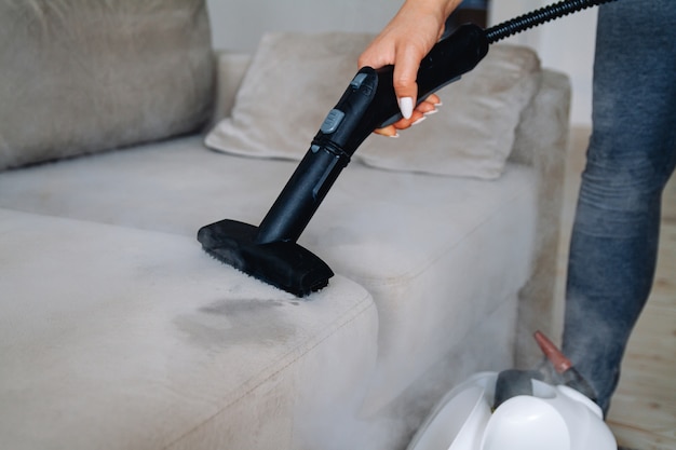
Q: Guess the length of the black handheld nozzle at pixel column 327, row 164.
A: 0.37 m
Q: Okay, the black handheld nozzle at pixel column 327, row 164 versus the sofa backrest cushion at pixel column 326, row 75: which one's closer to the camera?
A: the black handheld nozzle
